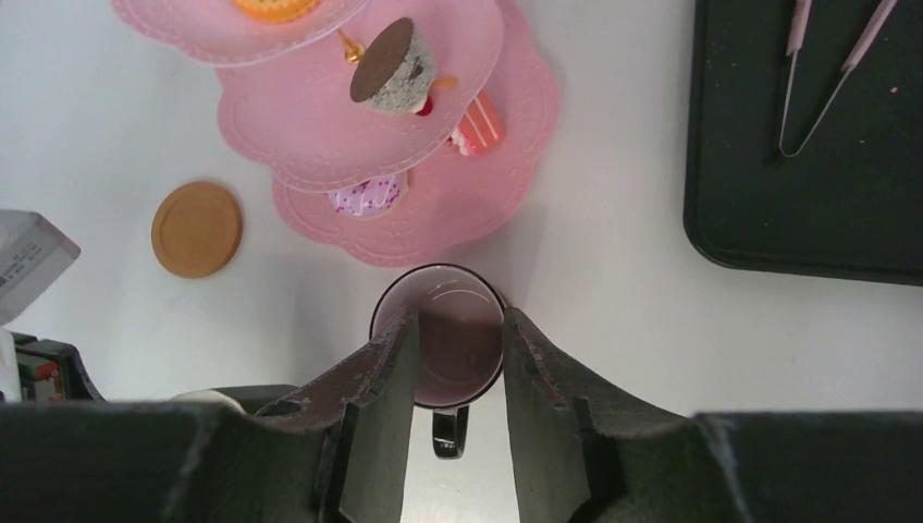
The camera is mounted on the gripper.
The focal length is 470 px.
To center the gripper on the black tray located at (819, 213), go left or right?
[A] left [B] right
[B]

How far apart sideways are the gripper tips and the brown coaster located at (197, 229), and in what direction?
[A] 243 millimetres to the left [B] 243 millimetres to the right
[A]

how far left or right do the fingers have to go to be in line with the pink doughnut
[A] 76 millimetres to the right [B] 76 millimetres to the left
[B]

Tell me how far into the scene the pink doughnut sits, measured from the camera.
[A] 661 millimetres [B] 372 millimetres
[B]

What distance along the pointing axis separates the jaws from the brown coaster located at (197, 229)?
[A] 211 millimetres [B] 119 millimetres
[A]

